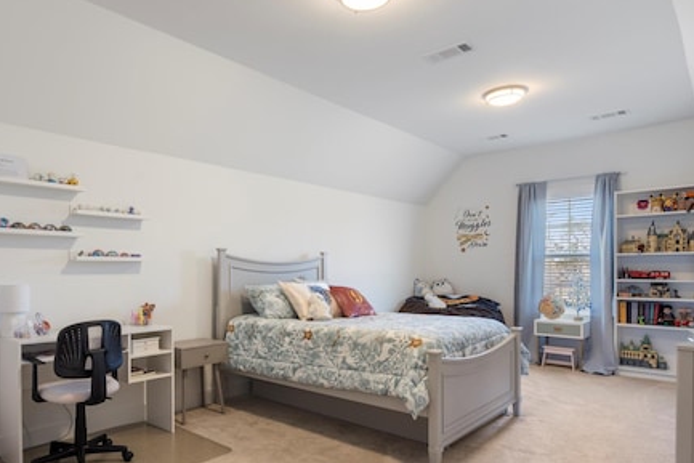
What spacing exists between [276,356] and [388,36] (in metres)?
2.51

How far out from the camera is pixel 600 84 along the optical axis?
453 cm

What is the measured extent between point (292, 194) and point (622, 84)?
3.19 meters

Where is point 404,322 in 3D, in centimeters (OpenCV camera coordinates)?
(47, 77, 405)

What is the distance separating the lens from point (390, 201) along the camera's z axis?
6.88 m

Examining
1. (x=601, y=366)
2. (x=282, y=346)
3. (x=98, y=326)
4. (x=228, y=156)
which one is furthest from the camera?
(x=601, y=366)

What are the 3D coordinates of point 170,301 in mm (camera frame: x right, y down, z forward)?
(-1544, 617, 4035)

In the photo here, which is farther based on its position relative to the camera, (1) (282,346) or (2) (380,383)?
(1) (282,346)

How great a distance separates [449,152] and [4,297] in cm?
559

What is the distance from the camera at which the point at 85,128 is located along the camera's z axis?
11.4 feet

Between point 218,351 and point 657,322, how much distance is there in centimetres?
482

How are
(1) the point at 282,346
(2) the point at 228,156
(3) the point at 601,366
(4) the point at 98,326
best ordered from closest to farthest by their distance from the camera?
(4) the point at 98,326
(1) the point at 282,346
(2) the point at 228,156
(3) the point at 601,366

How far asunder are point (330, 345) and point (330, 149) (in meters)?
2.52

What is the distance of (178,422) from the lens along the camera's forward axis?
3.68 metres

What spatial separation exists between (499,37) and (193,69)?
2.20m

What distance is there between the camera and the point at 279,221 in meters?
5.17

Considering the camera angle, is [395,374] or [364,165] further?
[364,165]

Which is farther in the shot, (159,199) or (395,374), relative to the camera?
(159,199)

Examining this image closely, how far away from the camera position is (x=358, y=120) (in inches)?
205

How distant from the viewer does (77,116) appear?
338 cm

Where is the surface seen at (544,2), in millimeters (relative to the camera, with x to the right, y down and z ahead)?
(1159, -1358, 3152)

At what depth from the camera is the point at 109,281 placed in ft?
11.9

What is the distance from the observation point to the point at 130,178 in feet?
12.5
